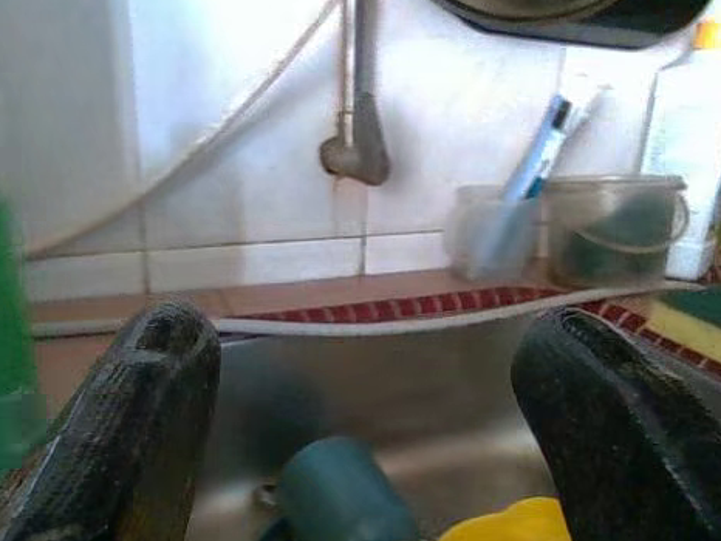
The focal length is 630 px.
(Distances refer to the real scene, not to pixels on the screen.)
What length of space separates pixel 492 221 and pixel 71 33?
34.6 cm

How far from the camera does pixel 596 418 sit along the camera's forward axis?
0.081 m

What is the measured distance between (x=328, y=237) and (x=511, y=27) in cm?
22.6

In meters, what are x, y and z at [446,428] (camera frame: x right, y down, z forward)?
(0.072, 0.134, 0.530)

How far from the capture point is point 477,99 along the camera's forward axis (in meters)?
0.550

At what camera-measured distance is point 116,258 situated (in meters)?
0.464

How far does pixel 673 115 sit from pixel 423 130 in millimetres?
223

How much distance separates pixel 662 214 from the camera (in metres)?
0.529

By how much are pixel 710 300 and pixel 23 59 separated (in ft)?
1.660

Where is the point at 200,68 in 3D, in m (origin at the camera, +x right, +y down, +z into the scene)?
(-0.116, -0.146, 0.448)

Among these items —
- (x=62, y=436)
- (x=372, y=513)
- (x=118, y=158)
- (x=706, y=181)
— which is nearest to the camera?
(x=62, y=436)

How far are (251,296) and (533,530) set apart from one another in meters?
0.263

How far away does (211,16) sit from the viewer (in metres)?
0.442

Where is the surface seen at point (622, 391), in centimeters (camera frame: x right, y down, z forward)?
(3.2, 1.5, 7.7)

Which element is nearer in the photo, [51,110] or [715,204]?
[51,110]

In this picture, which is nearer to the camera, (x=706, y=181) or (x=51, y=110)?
(x=51, y=110)

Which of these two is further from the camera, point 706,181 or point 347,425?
point 706,181

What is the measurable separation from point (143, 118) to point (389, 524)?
0.325 m

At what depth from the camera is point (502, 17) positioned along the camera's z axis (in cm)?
50.1

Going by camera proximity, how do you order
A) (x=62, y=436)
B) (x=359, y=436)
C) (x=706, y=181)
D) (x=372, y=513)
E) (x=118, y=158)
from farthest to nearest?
(x=706, y=181), (x=359, y=436), (x=118, y=158), (x=372, y=513), (x=62, y=436)

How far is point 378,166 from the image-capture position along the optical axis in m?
0.455

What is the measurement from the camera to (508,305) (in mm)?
523

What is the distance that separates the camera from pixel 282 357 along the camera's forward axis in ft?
1.468
